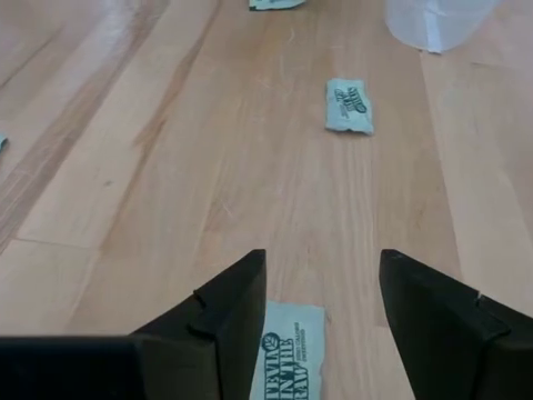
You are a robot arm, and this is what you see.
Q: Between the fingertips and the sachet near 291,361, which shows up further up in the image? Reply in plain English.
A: The fingertips are further up in the image.
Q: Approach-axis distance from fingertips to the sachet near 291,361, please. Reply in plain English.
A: Along the tool axis, the sachet near 291,361 sits beyond the tool tip by 1.3 in.
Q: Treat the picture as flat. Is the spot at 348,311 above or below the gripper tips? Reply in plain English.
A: The spot at 348,311 appears below the gripper tips in the picture.
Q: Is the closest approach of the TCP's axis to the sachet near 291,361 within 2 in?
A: no
